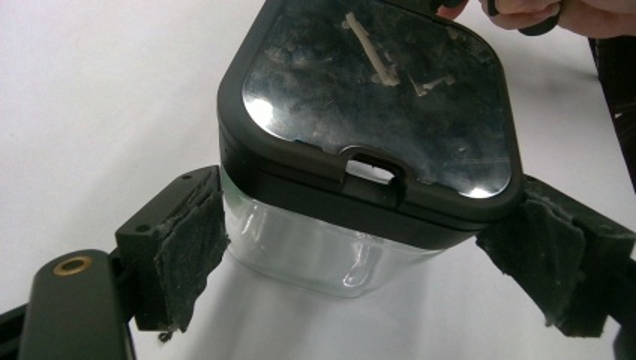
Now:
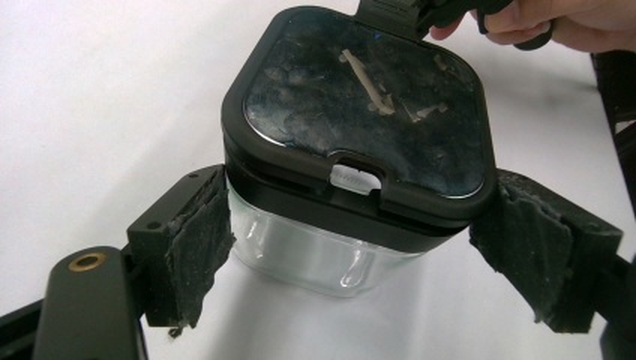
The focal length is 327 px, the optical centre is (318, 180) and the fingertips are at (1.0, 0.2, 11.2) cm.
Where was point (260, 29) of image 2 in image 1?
[254, 7]
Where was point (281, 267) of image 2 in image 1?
[277, 265]
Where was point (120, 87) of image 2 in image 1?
[100, 71]
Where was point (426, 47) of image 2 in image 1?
[442, 23]
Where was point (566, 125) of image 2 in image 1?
[569, 114]
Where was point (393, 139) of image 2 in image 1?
[411, 131]
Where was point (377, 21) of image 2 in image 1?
out of view
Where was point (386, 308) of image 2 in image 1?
[392, 308]
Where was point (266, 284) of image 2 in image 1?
[260, 283]
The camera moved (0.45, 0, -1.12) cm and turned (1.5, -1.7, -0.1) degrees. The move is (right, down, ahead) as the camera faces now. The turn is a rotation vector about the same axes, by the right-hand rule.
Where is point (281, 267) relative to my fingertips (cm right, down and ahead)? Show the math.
Same point in image 1: (277, 265)
Lens distortion: small
Without the rotation = (277, 265) rotated by (-1.5, 1.7, 0.1) degrees = (286, 274)
Disparity in y = 274 - 267 = 7 px, too small to triangulate
Estimated depth ≈ 13.2 cm
Right of the camera = (x - centre x) · depth / focal length = (281 - 318) · 13.2 / 327 = -1.5 cm
Down from the camera = (y - centre y) · depth / focal length = (267 - 180) · 13.2 / 327 = 3.5 cm
Offset = (right, down, depth) - fingertips = (-1.5, 3.5, 13.2) - (1.0, 0.2, 11.2) = (-2.5, 3.3, 2.0) cm
Between the fingers? no
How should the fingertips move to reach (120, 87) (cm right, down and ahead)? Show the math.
Same point in image 1: (100, 71)
Lens distortion: small
Without the rotation = (100, 71) rotated by (-1.5, 1.7, 0.1) degrees = (116, 82)
Disparity in y = 82 - 87 = -5 px, too small to triangulate
Estimated depth ≈ 18.6 cm
Right of the camera = (x - centre x) · depth / focal length = (120 - 318) · 18.6 / 327 = -11.3 cm
Down from the camera = (y - centre y) · depth / focal length = (87 - 180) · 18.6 / 327 = -5.3 cm
Offset = (right, down, depth) - fingertips = (-11.3, -5.3, 18.6) - (1.0, 0.2, 11.2) = (-12.3, -5.5, 7.4) cm
Between the fingers? no
